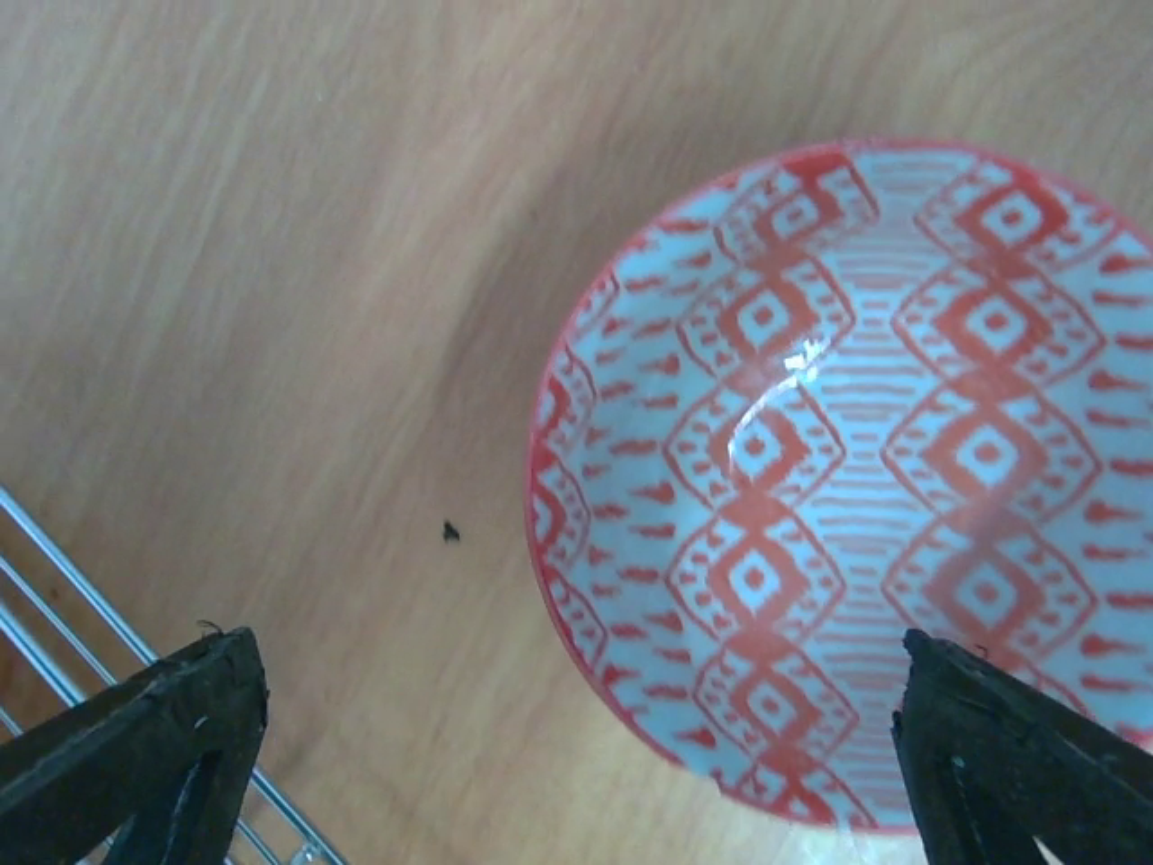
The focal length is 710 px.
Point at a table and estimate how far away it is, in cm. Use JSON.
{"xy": [271, 271], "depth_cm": 19.2}
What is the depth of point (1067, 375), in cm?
13.4
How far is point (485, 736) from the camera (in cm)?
18.5
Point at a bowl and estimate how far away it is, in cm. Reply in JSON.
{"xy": [847, 487], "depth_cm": 16.2}
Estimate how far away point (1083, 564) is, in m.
0.13
